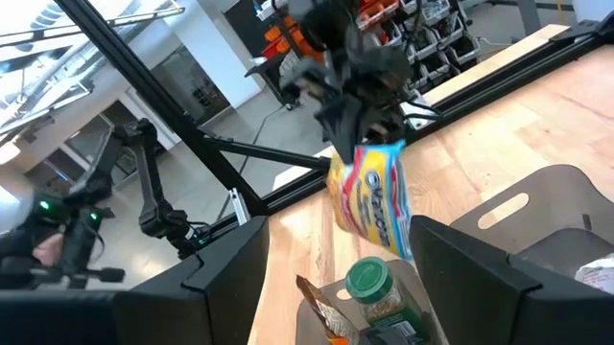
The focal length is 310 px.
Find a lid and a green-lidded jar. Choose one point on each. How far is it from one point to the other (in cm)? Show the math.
Lid: at (367, 278), depth ≈ 28.6 cm
Green-lidded jar: at (389, 306), depth ≈ 28.1 cm
Offset in the image plane ≈ 3.0 cm
Depth offset = 28.6 - 28.1 = 0.5 cm
Straight-line distance = sqrt(offset in the image plane^2 + depth offset^2) = sqrt(3.0^2 + 0.5^2) = 3.0 cm
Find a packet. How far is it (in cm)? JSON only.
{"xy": [366, 183], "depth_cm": 33.0}
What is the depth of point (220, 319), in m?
0.065
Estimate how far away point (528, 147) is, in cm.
44.5
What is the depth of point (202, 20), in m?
4.812
